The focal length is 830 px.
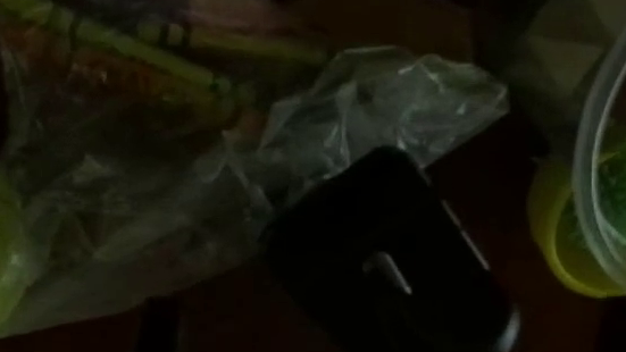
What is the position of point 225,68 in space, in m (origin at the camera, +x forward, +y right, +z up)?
(0.232, -0.025, 0.030)

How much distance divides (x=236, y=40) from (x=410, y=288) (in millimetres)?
88

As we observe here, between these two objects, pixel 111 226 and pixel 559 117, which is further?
pixel 559 117

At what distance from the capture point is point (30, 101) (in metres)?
0.219

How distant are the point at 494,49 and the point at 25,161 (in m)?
0.147

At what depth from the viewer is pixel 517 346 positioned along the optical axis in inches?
13.46

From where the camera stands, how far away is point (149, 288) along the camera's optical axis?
22.4 centimetres

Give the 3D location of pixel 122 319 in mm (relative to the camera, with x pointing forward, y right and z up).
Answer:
(300, -70, -53)

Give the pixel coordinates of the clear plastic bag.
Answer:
(143, 203)

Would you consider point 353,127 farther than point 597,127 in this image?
Yes

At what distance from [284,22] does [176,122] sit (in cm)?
4.9

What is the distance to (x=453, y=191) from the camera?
30.3 cm

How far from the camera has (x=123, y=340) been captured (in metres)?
0.303

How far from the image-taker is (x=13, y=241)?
217mm

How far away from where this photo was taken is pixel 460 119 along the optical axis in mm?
222

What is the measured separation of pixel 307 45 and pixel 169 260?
7.3 cm

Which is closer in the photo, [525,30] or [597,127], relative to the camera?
[597,127]

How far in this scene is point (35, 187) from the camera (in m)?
0.217

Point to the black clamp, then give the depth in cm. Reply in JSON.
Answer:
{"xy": [405, 293], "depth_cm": 19.3}
